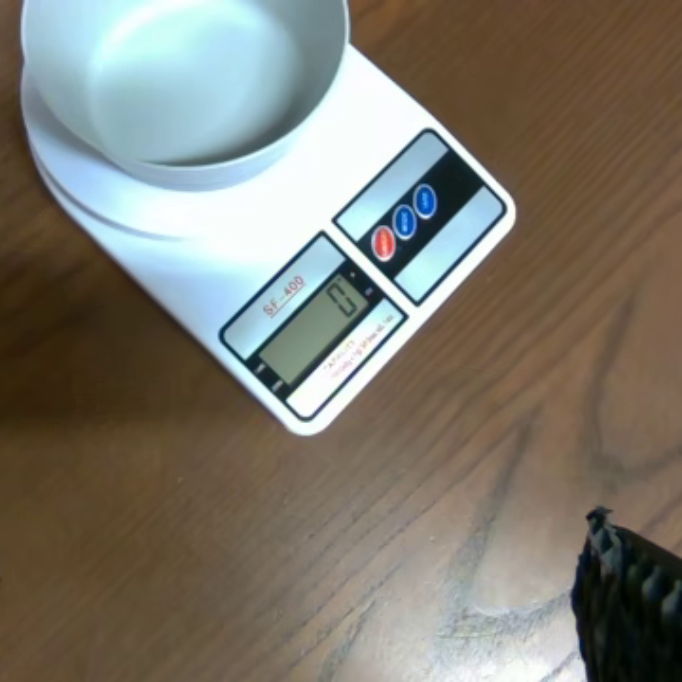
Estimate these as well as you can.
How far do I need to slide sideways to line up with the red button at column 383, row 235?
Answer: right by 4.3 cm
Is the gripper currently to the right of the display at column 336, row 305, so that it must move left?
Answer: no
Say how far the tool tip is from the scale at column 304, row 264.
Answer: 19.0 cm
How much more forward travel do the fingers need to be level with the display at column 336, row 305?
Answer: 18.1 cm
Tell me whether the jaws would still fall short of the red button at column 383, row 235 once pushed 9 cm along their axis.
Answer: yes
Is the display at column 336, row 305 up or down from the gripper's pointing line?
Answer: down
